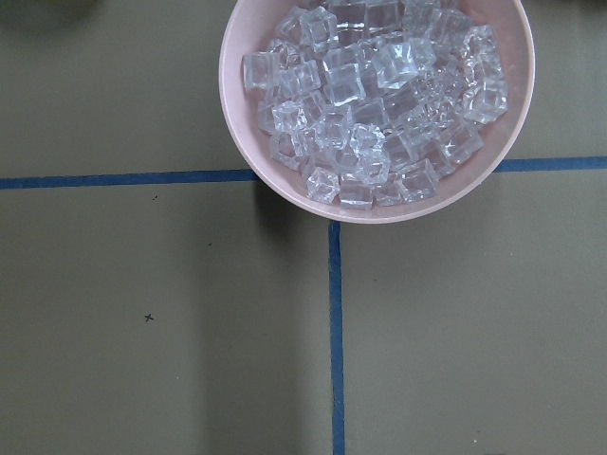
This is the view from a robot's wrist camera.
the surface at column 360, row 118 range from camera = 31.7 centimeters
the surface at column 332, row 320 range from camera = 37.8 centimeters
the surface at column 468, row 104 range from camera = 31.2 centimeters
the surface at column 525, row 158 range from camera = 36.8 centimeters
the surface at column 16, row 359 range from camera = 40.3 centimeters
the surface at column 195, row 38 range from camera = 39.8 centimeters
